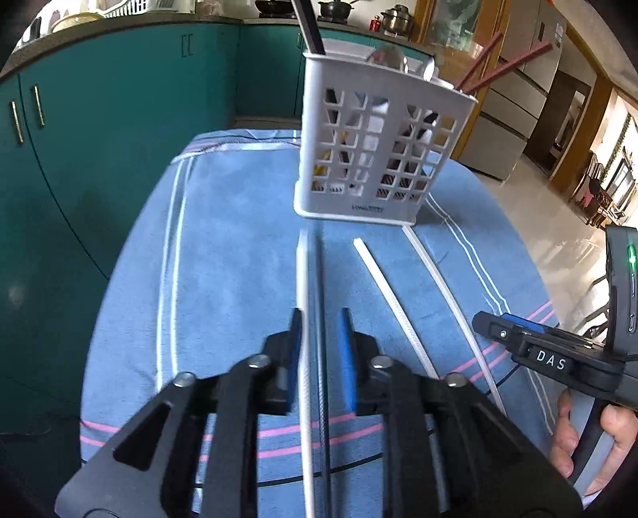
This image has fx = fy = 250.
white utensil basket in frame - Yes.
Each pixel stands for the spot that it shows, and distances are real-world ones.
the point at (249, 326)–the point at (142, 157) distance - 0.76 meters.
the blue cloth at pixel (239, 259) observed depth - 0.20 meters.
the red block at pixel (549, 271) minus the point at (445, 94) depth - Red block not found.
